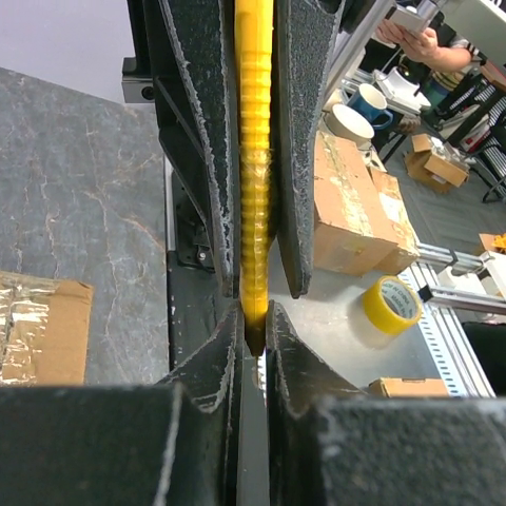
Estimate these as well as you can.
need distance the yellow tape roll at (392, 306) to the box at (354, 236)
5.9 in.
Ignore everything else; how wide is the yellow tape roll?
3.5 in.
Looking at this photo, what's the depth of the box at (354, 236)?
26.0 in.
